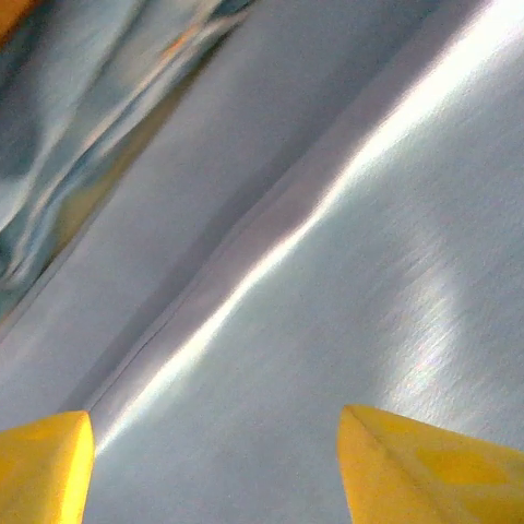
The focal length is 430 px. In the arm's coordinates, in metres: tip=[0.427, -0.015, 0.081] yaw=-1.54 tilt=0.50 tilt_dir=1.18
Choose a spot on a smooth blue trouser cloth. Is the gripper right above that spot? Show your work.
Smooth blue trouser cloth: at (345, 273)
Going straight down, the gripper lands at: (297, 323)
Error right in the image ~ 0.017 m
Error up in the image ~ 0.019 m
Image right, in the arm's axes = (cos(yaw), sin(yaw)) = (cos(-1.54), sin(-1.54)) = (0.031, -1.000)
Image up, in the arm's axes = (-sin(yaw), cos(yaw)) = (1.000, 0.031)
Move = error right * image right + error up * image up = 0.017 * (0.031, -1.000) + 0.019 * (1.000, 0.031) = (0.020, -0.016) m
Target = tip + move = (0.427, -0.015) + (0.020, -0.016) = (0.447, -0.031) m
Length of the move = sqrt(0.020**2 + (-0.016)**2) = 0.026 m
Lined up (within 0.02 m)? 0.026 >= 0.02, so no
